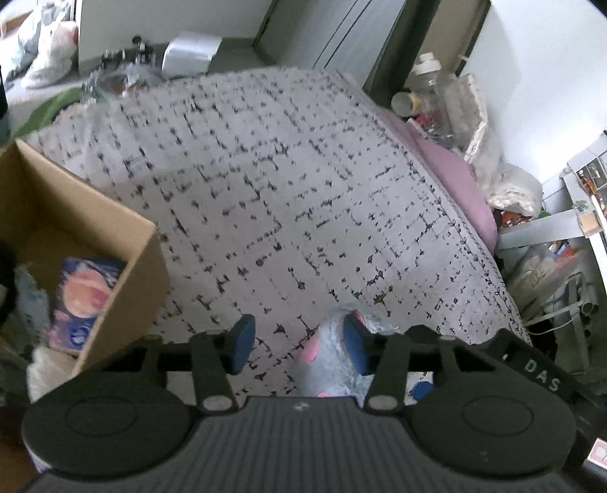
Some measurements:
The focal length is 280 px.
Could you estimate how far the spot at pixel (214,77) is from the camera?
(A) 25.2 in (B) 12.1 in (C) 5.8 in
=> (B)
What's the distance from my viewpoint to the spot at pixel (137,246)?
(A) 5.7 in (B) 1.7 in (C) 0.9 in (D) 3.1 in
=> (A)
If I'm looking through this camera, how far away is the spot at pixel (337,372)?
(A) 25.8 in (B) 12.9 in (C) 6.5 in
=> (C)
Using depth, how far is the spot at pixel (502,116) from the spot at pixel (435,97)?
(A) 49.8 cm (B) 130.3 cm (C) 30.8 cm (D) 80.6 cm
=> (C)
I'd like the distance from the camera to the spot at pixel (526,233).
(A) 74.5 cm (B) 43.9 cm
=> (B)
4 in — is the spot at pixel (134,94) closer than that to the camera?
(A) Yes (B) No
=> (B)
